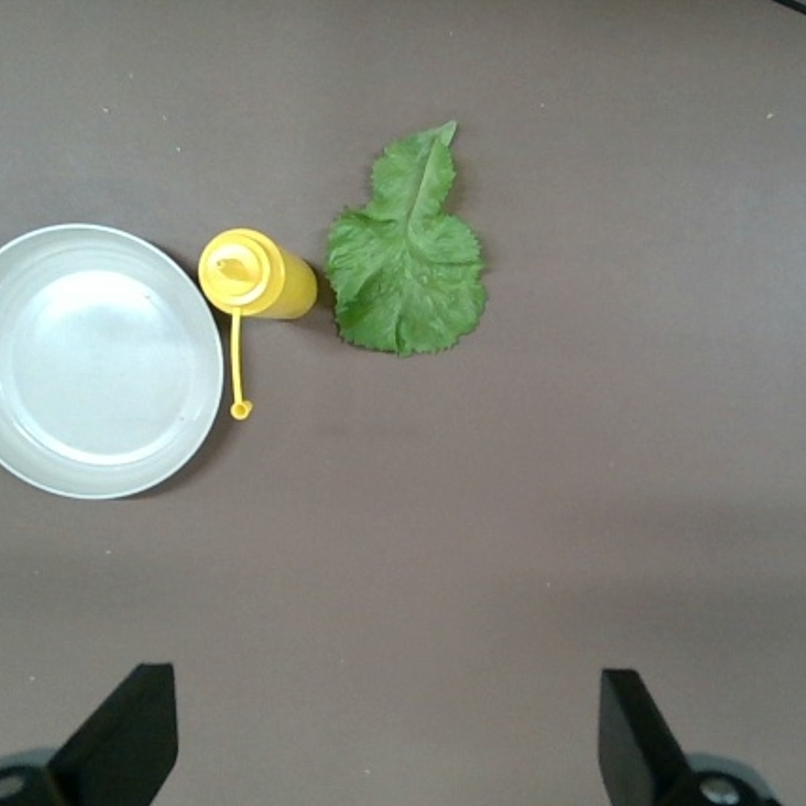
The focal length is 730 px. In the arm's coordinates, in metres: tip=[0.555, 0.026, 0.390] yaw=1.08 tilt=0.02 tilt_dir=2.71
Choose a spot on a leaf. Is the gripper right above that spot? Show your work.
Leaf: at (405, 259)
Spot straight below the gripper: (423, 451)
Error right in the picture ~ -0.010 m
Error up in the picture ~ 0.143 m
Picture right, in the arm's axes = (cos(yaw), sin(yaw)) = (cos(1.08), sin(1.08)) = (0.471, 0.882)
Picture up, in the arm's axes = (-sin(yaw), cos(yaw)) = (-0.882, 0.471)
Move = error right * picture right + error up * picture up = -0.010 * (0.471, 0.882) + 0.143 * (-0.882, 0.471) = (-0.131, 0.059) m
Target = tip + move = (0.555, 0.026) + (-0.131, 0.059) = (0.424, 0.085) m
Distance to move = sqrt((-0.131)**2 + 0.059**2) = 0.144 m
Lined up (within 0.02 m)? 0.144 >= 0.02, so no
